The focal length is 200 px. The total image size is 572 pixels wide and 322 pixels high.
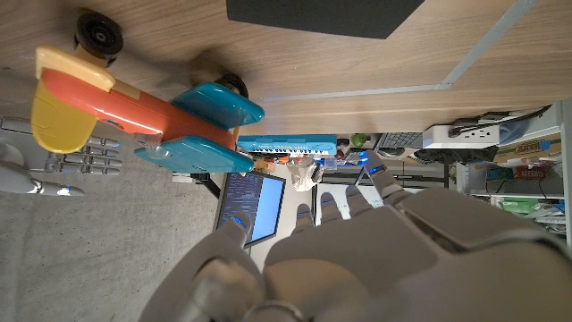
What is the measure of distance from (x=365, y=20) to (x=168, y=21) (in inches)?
8.78

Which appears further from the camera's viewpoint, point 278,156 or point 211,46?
point 278,156

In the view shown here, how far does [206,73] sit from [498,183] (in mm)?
2362

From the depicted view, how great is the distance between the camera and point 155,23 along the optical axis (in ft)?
0.783

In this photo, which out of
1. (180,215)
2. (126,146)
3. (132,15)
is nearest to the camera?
(132,15)

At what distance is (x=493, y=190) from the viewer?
1.685 meters

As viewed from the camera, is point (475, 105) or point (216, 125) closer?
point (216, 125)

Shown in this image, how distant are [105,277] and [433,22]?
4.719 ft

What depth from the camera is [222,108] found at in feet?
0.944

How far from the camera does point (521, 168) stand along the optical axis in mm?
1567

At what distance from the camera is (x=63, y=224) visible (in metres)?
0.816

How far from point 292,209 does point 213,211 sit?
0.920 meters

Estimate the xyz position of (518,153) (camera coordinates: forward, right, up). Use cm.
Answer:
(133.0, 155.7, 10.8)

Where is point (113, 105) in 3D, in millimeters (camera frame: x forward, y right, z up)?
(239, -210, 73)

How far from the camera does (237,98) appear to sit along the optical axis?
0.864 feet

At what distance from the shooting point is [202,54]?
0.288 meters

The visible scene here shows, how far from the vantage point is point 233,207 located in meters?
0.871

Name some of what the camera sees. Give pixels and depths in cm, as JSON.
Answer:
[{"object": "plane", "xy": [142, 106], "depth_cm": 25.8}, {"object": "album", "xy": [323, 16], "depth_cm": 18.6}]
